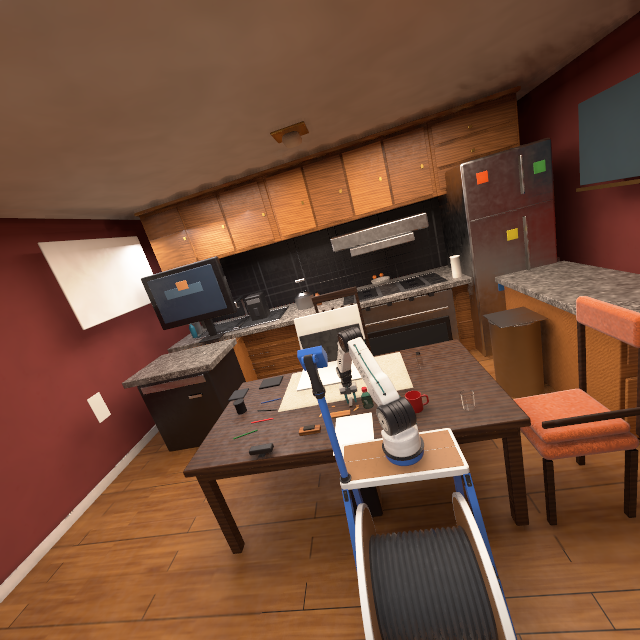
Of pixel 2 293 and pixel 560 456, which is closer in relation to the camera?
pixel 560 456

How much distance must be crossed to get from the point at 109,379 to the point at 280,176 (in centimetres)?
303.1

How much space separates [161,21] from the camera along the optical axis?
1.099 metres

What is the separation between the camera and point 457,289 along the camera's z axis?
3.453 meters

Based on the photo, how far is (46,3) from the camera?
91.7 centimetres

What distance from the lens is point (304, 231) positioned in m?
3.679

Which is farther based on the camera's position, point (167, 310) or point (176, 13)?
point (167, 310)

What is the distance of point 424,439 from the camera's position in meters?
1.364

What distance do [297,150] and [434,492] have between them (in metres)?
3.370

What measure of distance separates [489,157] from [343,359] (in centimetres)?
253.8

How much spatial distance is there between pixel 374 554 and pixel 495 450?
151.3 centimetres

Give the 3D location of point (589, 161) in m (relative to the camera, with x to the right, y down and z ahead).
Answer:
(2.267, -1.333, 2.518)

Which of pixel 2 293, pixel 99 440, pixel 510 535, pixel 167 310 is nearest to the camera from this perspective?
pixel 510 535

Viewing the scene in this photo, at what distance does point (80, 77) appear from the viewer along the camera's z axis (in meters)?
1.263

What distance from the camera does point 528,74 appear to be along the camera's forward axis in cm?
287.3

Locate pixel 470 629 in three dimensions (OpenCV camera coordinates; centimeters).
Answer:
(48.9, 100.5, 97.2)

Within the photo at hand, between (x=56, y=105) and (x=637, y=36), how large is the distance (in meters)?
3.842

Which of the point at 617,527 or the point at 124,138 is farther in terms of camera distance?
the point at 124,138

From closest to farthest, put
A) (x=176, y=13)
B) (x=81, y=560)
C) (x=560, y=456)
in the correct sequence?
(x=176, y=13) < (x=560, y=456) < (x=81, y=560)

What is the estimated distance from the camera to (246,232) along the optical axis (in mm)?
3726

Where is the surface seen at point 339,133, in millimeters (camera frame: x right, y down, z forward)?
(198, -1892, 3037)

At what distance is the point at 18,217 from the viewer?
2815 millimetres

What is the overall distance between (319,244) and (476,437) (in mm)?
3264
